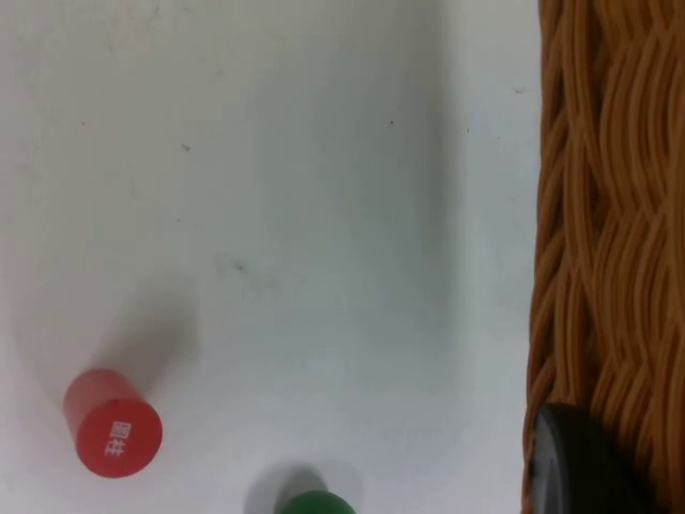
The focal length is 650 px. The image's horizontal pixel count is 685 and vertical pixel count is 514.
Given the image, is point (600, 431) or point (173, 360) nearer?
point (600, 431)

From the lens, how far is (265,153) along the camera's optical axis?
31.7 cm

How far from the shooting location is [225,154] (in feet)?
1.008

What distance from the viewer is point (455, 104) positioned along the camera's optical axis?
36.8cm

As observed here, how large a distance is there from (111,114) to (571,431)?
23.5 cm

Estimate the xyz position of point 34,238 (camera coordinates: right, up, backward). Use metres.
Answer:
(-0.128, 0.013, -0.272)

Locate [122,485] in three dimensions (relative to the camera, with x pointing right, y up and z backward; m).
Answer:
(-0.098, -0.094, -0.288)

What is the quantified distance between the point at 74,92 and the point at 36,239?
0.063 meters

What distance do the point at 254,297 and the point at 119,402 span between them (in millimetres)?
95

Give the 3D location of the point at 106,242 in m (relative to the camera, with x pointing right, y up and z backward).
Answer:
(-0.103, 0.011, -0.284)

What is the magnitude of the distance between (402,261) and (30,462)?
0.198m

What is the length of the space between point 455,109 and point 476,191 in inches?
1.86

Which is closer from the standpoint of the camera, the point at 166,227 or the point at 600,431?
the point at 600,431

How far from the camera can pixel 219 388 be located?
0.308 meters

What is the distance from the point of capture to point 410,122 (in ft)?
1.164

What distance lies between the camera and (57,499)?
276 mm

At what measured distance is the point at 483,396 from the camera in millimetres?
379

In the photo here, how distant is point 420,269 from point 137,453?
180mm

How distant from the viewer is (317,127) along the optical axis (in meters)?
0.330

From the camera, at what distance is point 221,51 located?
0.306 metres

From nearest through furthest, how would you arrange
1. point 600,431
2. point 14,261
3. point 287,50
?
point 600,431, point 14,261, point 287,50

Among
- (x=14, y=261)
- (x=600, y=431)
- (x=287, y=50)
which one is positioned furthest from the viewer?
(x=287, y=50)
